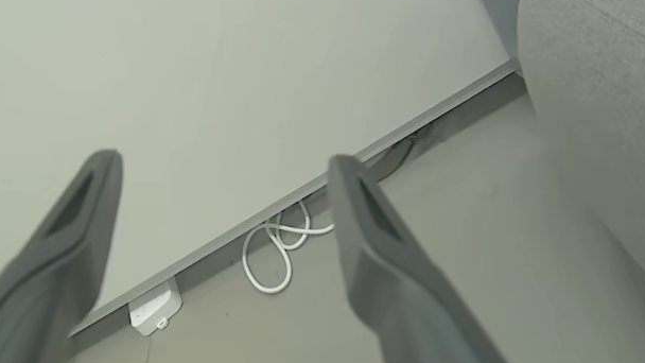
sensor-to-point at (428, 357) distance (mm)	71
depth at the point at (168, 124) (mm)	706
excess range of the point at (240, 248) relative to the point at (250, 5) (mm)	294
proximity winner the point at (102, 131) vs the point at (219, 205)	point at (102, 131)
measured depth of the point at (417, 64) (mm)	732
